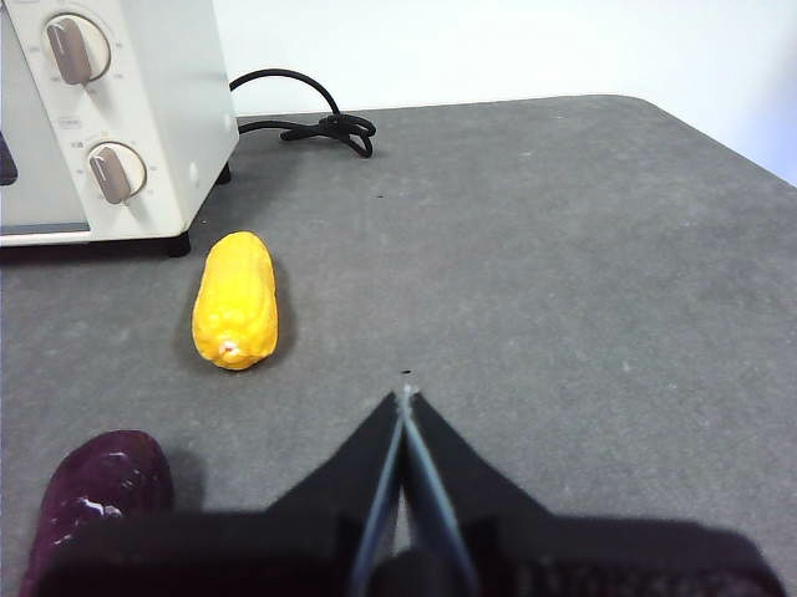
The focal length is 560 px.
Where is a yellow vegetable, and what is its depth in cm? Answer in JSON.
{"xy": [233, 326], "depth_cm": 29.7}
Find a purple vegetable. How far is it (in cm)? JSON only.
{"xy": [117, 475], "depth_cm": 21.0}
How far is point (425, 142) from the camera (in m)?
0.640
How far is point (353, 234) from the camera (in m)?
0.455
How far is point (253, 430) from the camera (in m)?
0.281
